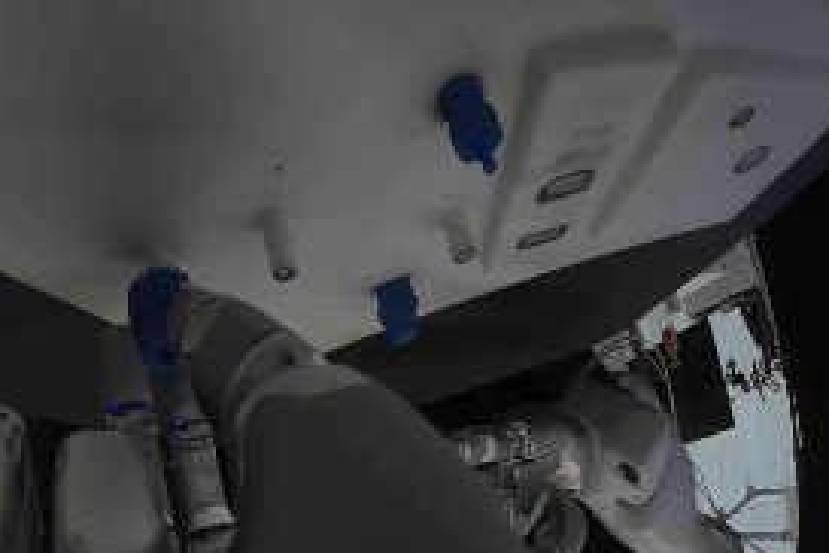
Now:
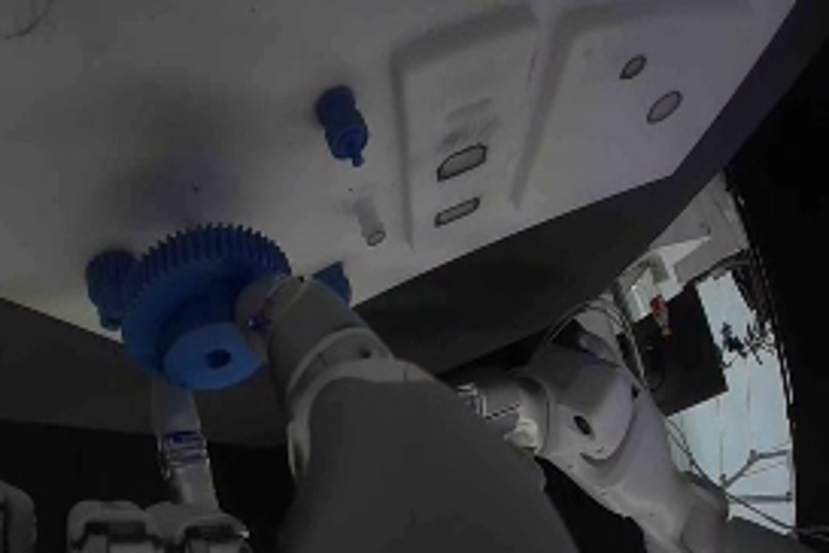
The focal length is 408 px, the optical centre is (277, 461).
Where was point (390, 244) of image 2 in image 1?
[472, 263]
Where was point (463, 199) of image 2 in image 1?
[552, 224]
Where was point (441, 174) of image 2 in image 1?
[543, 195]
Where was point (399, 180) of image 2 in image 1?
[495, 194]
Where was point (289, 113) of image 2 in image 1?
[410, 96]
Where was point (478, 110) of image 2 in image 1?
[599, 134]
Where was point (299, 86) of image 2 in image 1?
[428, 64]
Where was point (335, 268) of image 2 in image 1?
[402, 282]
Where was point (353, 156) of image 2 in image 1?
[484, 161]
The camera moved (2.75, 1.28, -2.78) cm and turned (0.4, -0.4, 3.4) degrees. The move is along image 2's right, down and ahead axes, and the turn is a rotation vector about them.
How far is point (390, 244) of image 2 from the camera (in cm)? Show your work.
Match in image 1: (472, 263)
Lens distortion: too large to triangulate
Depth ≈ 21.5 cm
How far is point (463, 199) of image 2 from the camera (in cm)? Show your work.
Match in image 1: (552, 224)
Lens distortion: too large to triangulate
Depth ≈ 17.6 cm
